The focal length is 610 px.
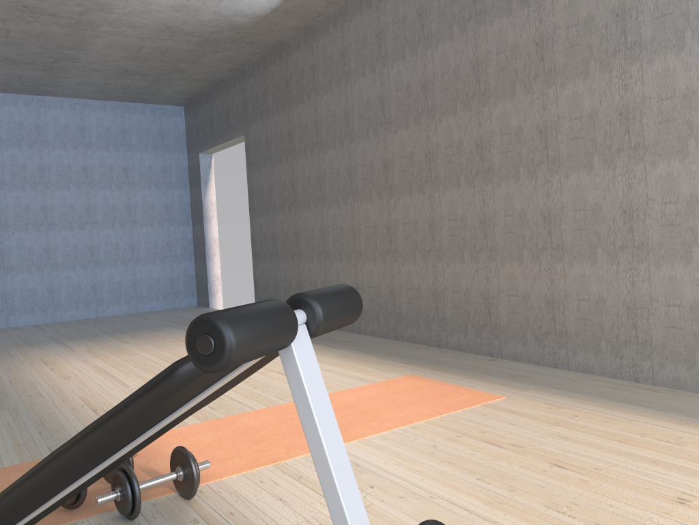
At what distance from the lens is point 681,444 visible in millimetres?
2248

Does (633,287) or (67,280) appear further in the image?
(67,280)

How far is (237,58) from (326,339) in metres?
3.21

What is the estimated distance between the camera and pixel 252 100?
6.61 m

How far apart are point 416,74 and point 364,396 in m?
2.42

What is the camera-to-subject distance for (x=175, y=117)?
8.30m

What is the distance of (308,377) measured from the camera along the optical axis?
38.6 inches

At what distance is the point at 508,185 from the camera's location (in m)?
3.75

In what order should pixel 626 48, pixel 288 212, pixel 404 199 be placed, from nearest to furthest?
pixel 626 48, pixel 404 199, pixel 288 212

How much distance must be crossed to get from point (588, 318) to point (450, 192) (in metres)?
1.30

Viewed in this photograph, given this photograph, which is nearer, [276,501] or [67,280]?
[276,501]

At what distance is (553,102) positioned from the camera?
11.3 ft

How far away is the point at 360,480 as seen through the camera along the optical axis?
2085mm

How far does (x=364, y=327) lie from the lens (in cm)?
514

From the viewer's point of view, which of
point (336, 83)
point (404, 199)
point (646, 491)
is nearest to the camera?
point (646, 491)

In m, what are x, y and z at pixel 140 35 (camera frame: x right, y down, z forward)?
(-1.89, -2.05, 5.49)

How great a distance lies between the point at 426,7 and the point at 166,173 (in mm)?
5051

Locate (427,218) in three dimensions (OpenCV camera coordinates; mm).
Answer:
(566, -319, 4386)

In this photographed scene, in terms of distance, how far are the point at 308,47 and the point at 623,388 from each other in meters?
4.03

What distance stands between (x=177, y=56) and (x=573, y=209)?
4457 millimetres

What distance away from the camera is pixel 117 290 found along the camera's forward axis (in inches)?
310

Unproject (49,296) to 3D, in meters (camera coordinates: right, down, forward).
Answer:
(-3.68, 0.41, 7.43)

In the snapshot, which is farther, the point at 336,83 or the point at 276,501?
the point at 336,83
